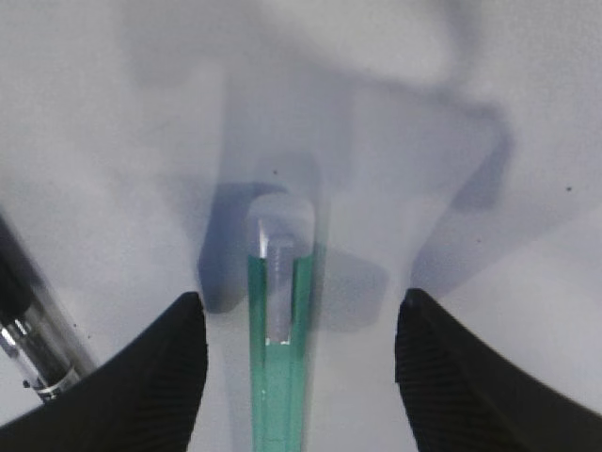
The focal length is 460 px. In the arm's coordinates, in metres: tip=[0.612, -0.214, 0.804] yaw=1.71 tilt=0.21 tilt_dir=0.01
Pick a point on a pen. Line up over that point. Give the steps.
Pen: pixel (280, 220)
Spot straight below the gripper: (298, 305)
Offset right in the image ≈ -0.004 m
Offset up in the image ≈ 0.029 m
Image right, in the arm's axes = (cos(yaw), sin(yaw)) = (cos(1.71), sin(1.71)) = (-0.139, 0.990)
Image up, in the arm's axes = (-sin(yaw), cos(yaw)) = (-0.990, -0.139)
Move = offset right × image right + offset up × image up = -0.004 × (-0.139, 0.990) + 0.029 × (-0.990, -0.139) = (-0.028, -0.008) m
New position = tip + move = (0.612, -0.214) + (-0.028, -0.008) = (0.584, -0.222) m
Distance to move = √((-0.028)² + (-0.008)²) = 0.029 m
Lined up before the move (within 0.02 m)? 0.029 ≥ 0.02, so no
